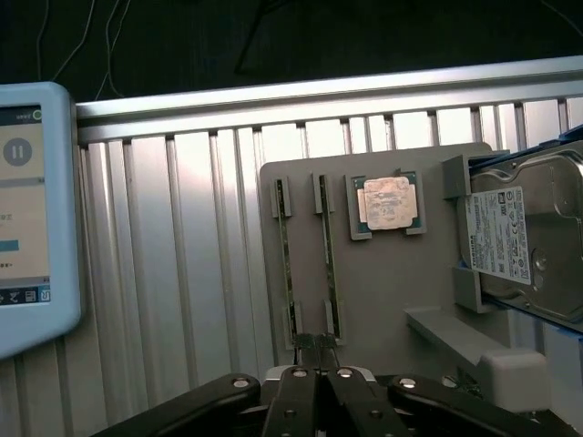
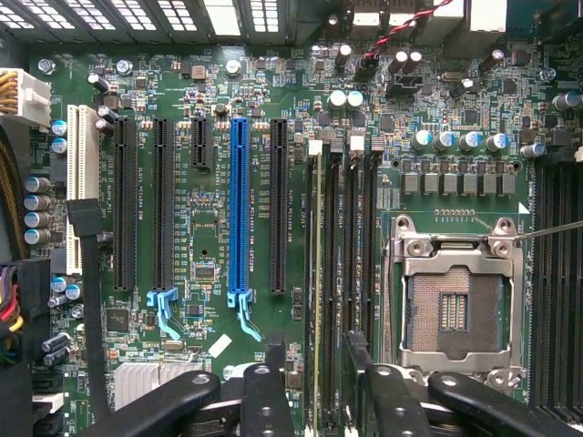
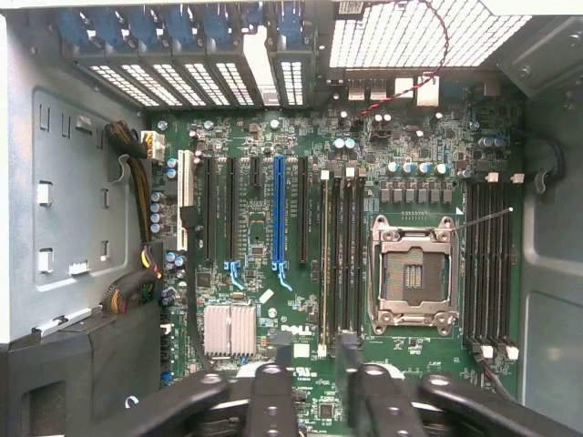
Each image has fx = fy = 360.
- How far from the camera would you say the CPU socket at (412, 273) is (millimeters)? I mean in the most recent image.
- 308 mm
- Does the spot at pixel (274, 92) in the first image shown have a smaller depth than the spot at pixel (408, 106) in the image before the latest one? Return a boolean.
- false
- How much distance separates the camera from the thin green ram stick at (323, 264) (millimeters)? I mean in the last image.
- 299 mm
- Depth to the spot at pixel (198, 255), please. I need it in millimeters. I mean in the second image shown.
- 195 mm
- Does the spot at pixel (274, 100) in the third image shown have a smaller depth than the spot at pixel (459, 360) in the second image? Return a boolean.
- false
